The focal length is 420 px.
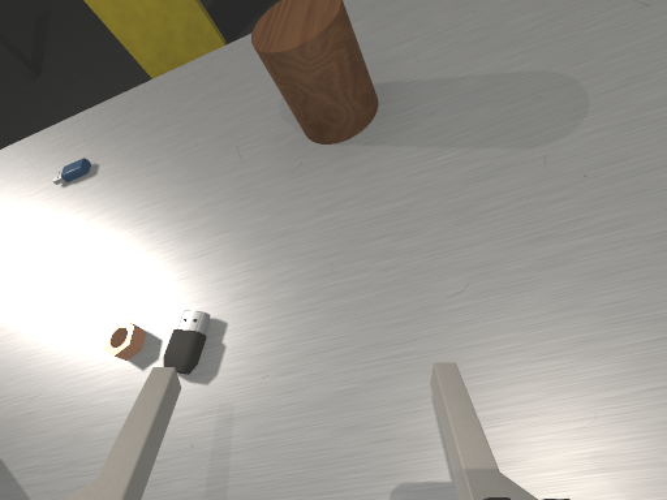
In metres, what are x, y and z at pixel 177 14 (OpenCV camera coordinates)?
(-0.652, -0.985, 1.743)

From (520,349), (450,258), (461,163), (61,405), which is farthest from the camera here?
(61,405)

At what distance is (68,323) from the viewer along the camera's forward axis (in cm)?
28.0

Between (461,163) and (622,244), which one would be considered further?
(461,163)

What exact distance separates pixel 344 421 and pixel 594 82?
8.43 inches

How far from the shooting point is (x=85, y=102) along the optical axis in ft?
7.048

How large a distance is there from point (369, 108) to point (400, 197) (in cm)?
6.9

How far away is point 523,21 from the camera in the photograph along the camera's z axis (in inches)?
10.33

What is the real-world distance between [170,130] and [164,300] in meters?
0.168

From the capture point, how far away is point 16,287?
324 millimetres

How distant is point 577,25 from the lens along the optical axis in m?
0.244

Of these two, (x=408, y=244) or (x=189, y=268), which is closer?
(x=408, y=244)

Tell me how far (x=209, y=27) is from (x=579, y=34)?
6.219ft

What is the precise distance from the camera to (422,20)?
301 mm

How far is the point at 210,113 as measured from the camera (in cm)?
34.4

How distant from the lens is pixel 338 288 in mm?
216

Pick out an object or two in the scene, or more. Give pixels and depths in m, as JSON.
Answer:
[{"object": "cylinder", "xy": [317, 68], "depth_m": 0.224}, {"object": "plug", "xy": [186, 343], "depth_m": 0.222}, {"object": "nut", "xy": [119, 337], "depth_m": 0.249}]

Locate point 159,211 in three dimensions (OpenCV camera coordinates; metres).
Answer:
(-0.127, -0.028, 0.304)
